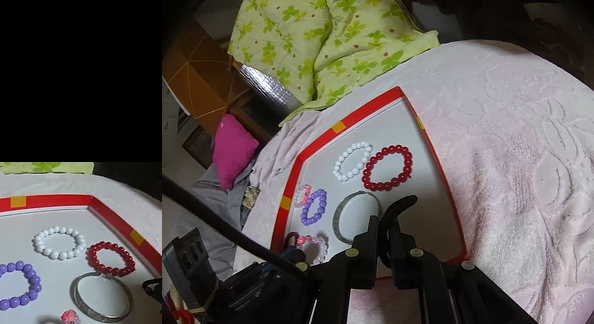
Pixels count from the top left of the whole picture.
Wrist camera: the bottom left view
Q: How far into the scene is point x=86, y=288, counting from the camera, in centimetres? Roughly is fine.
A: About 19 centimeters from the camera.
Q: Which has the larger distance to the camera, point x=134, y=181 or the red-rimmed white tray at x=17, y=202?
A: Point x=134, y=181 is further.
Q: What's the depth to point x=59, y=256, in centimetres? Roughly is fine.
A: 22 centimeters.
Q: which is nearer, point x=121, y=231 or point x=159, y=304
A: Point x=159, y=304 is nearer.
